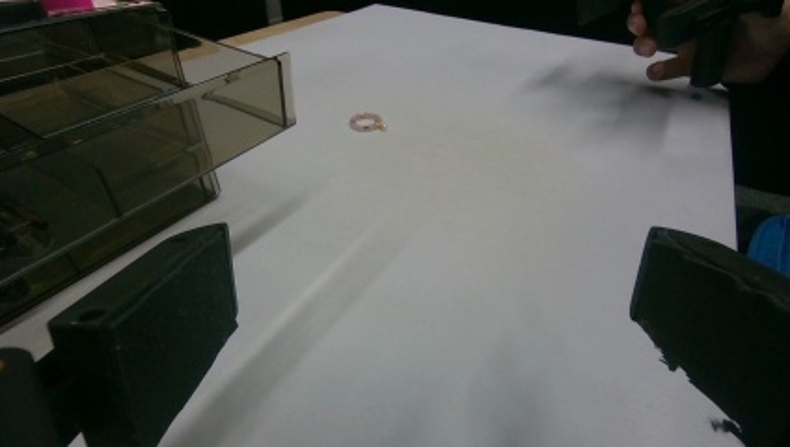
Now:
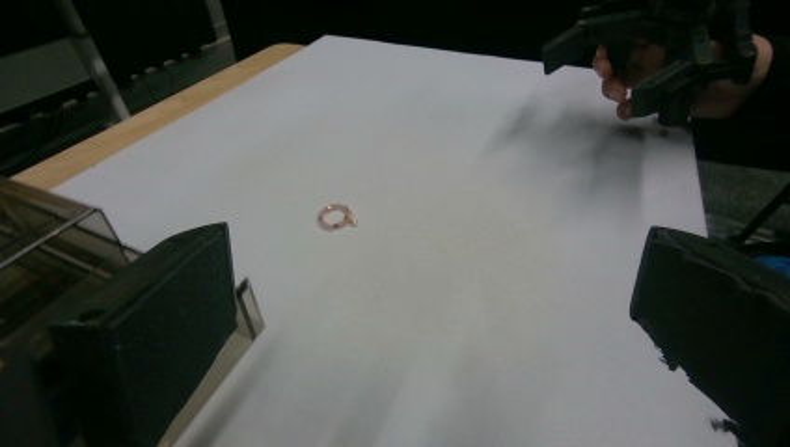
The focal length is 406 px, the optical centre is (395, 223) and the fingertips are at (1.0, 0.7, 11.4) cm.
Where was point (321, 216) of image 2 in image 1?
[354, 120]
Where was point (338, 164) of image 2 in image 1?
[374, 88]
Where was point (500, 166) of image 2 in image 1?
[527, 104]
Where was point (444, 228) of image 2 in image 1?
[468, 140]
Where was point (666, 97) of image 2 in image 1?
[694, 28]
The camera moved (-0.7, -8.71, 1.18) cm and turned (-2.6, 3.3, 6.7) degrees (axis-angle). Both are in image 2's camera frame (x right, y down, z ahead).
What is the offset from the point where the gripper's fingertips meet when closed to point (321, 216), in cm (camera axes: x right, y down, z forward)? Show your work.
Same point in image 1: (354, 120)
Lens distortion: small
With the camera's turn undone = (354, 120) rotated by (2.6, -3.3, -6.7) degrees = (316, 106)
Shift in y = 106 - 216 = -110 px
Pixels from centre = 106 - 223 = -117 px
Depth = (focal length · move down - pixels from centre · move ahead) / shift = (406 · (-8.71) - (-117) · 1.18) / (-110) = (-3536.26 - (-138.06)) / (-110) = -3398.2 / (-110) = 30.9 cm
Right of the camera = (x - centre x) · depth / focal length = (321 - 395) · 30.9 / 406 = -5.6 cm
Down from the camera = (y - centre y) · depth / focal length = (216 - 223) · 30.9 / 406 = -0.5 cm
Offset = (right, down, depth) - fingertips = (-5.6, -0.5, 30.9) - (1.0, 0.7, 11.4) = (-6.6, -1.2, 19.5) cm
Would the fingertips close on that exact spot? no
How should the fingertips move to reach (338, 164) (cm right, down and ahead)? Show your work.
Same point in image 1: (374, 88)
Lens distortion: small
With the camera's turn undone = (374, 88) rotated by (2.6, -3.3, -6.7) degrees = (333, 71)
Shift in y = 71 - 164 = -93 px
Pixels from centre = 71 - 223 = -152 px
Depth = (focal length · move down - pixels from centre · move ahead) / shift = (406 · (-8.71) - (-152) · 1.18) / (-93) = (-3536.26 - (-179.36)) / (-93) = -3356.9 / (-93) = 36.1 cm
Right of the camera = (x - centre x) · depth / focal length = (338 - 395) · 36.1 / 406 = -5.1 cm
Down from the camera = (y - centre y) · depth / focal length = (164 - 223) · 36.1 / 406 = -5.2 cm
Offset = (right, down, depth) - fingertips = (-5.1, -5.2, 36.1) - (1.0, 0.7, 11.4) = (-6.1, -5.9, 24.7) cm
Would the fingertips close on that exact spot? no
